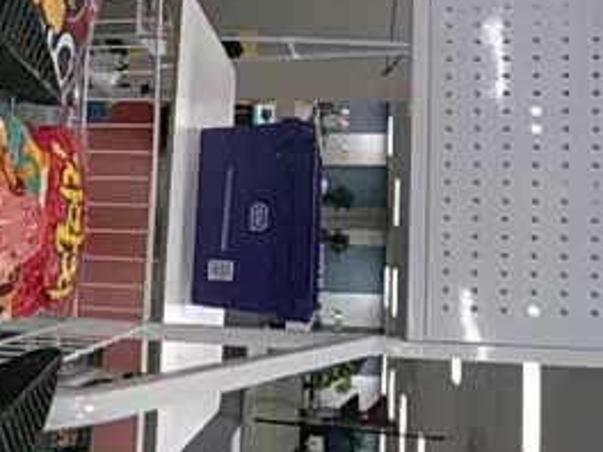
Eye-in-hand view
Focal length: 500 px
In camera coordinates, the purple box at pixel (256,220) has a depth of 131.8 centimeters.
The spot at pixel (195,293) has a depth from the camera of 132.0 centimeters.
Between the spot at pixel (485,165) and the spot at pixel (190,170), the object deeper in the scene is the spot at pixel (190,170).
